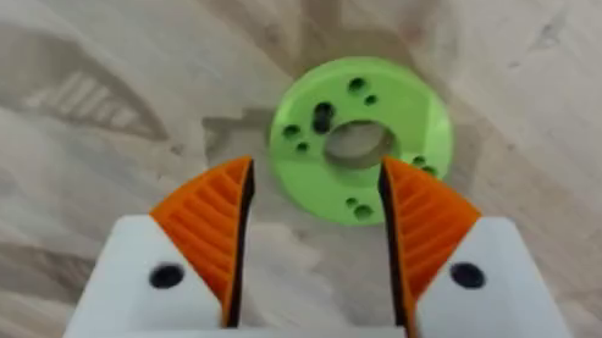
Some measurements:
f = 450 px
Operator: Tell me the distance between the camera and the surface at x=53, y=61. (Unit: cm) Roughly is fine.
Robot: In this image, the depth of the surface at x=53, y=61 is roughly 22 cm.
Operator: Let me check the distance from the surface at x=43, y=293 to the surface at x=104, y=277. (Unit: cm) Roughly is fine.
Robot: The real-world distance between the surface at x=43, y=293 and the surface at x=104, y=277 is approximately 21 cm.
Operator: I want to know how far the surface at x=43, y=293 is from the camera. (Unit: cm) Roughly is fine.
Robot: As far as I can tell, the surface at x=43, y=293 is 30 cm from the camera.
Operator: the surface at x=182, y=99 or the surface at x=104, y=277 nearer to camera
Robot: Comparing how far the surface at x=182, y=99 and the surface at x=104, y=277 are from the camera, the nearer is the surface at x=104, y=277.
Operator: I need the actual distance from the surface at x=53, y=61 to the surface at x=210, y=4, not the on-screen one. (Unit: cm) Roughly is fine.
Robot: The surface at x=53, y=61 and the surface at x=210, y=4 are 8 cm apart.
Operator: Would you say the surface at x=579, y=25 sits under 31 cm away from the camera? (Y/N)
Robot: Y
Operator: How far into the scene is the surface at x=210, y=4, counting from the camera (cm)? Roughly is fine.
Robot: The surface at x=210, y=4 appears at a camera distance of 20 cm.
